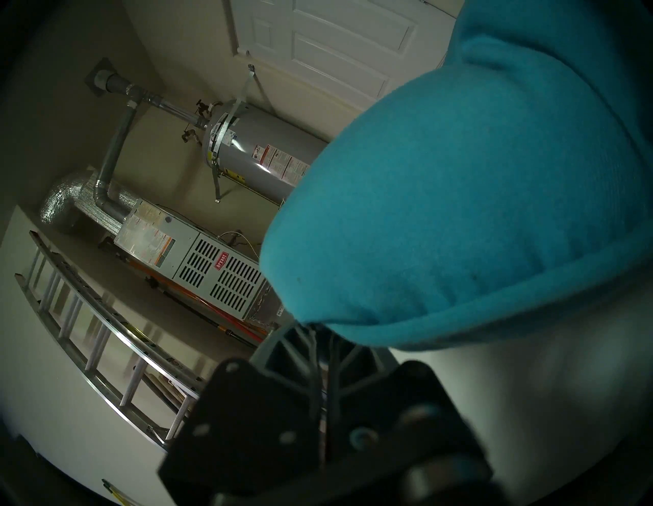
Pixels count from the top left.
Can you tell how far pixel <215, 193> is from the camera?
217 centimeters
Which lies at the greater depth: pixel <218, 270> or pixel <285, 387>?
pixel <218, 270>
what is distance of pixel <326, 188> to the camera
8 centimeters
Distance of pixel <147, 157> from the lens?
221 centimeters
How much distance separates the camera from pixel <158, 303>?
171 centimeters
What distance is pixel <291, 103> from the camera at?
180 centimeters
